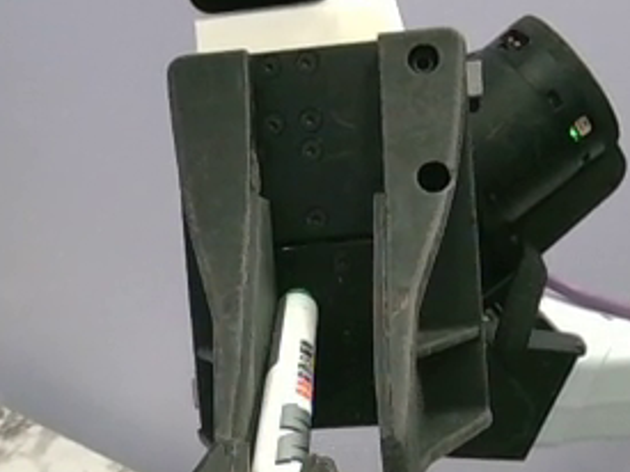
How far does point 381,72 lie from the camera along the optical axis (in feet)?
0.75

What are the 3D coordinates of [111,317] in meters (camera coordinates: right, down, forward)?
(-0.181, 0.073, 0.794)

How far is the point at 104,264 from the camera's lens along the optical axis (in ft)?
2.56

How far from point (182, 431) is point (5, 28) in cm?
37.5

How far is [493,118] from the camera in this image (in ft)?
1.04

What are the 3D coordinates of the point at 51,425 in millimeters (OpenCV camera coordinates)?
(-250, 179, 830)

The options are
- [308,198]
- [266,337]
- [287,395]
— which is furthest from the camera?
[308,198]

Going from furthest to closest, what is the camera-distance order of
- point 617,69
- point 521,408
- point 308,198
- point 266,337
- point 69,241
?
point 69,241, point 617,69, point 521,408, point 308,198, point 266,337

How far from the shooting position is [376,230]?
0.20 metres

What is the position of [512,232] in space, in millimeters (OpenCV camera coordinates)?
(71, 0, 328)

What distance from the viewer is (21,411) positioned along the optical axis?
828 millimetres

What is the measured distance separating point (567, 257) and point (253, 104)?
553 mm

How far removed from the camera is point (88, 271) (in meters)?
0.78

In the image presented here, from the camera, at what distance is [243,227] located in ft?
0.69

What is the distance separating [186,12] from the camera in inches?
27.98

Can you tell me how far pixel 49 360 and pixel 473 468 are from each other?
0.40 metres

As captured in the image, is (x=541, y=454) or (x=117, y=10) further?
(x=541, y=454)

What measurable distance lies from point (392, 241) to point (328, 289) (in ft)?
0.11

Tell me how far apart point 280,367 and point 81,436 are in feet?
2.30

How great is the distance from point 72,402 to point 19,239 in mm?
159

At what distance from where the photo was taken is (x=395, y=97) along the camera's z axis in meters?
0.22

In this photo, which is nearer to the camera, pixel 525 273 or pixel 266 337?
pixel 266 337
